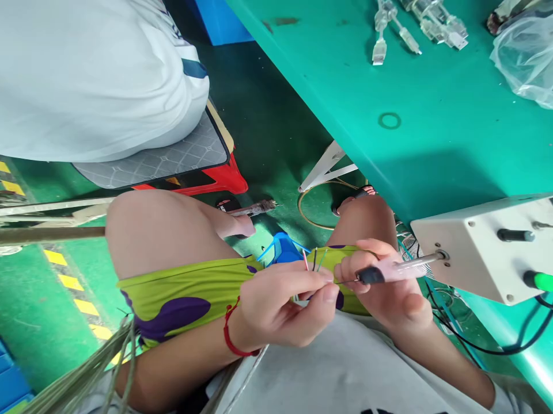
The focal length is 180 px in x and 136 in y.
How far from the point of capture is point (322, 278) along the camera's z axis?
139 millimetres

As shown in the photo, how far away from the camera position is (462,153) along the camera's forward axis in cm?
20.0

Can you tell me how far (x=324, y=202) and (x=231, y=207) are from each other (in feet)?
1.606

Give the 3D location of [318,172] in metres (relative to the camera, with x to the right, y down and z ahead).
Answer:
(0.156, -0.168, 0.648)

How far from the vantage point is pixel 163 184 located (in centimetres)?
103.6

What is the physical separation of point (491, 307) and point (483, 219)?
162mm

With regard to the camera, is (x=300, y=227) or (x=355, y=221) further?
(x=300, y=227)

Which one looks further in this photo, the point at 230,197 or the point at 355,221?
the point at 230,197

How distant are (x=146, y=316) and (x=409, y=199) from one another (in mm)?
443

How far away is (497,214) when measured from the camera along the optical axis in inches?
4.85

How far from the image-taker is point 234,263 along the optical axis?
0.381m

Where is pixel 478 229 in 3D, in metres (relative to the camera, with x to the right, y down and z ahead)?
(0.162, 0.024, 0.122)

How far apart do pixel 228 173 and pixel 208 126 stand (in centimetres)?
31.9

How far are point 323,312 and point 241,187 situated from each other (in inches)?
34.94

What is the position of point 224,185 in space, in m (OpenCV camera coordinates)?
(-0.221, -0.123, 0.833)

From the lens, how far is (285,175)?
40.27 inches

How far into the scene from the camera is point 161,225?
1.063 feet

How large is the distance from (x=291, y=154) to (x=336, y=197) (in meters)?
0.418

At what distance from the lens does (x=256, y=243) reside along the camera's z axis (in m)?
0.972

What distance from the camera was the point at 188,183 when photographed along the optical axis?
1050 millimetres
